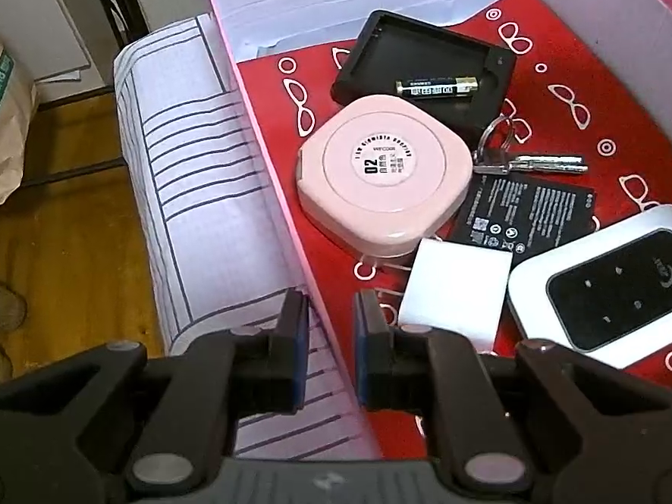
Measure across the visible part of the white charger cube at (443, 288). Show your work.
Real span ≈ 4.1 cm
Endpoints: (408, 280), (503, 303)
Span in the image = sqrt((503 - 408)^2 + (303 - 280)^2) = 98 px
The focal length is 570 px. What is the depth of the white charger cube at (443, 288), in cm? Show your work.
Depth = focal length * real span / span in the image = 570 * 4.1 / 98 = 23.8 cm
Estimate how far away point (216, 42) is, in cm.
35.8
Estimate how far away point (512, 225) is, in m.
0.250
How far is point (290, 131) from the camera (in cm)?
29.7
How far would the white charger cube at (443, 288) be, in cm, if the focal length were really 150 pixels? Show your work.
Depth = focal length * real span / span in the image = 150 * 4.1 / 98 = 6.3 cm
